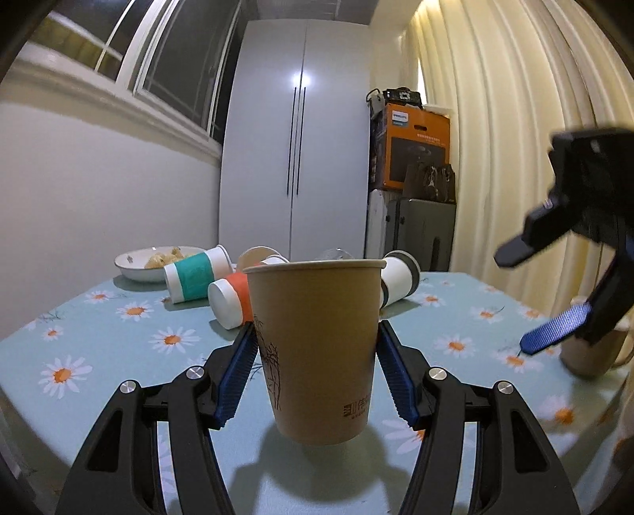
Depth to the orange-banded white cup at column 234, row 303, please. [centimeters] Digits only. 23
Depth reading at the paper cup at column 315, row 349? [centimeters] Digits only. 9
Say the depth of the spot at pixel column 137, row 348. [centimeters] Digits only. 18
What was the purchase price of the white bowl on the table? The photo cannot show its price.
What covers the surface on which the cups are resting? The cups are resting on a light blue tablecloth patterned with white daisies.
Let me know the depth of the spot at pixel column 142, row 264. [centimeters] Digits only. 43
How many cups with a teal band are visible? One cup.
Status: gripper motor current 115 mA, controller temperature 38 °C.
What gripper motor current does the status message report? 115 mA.
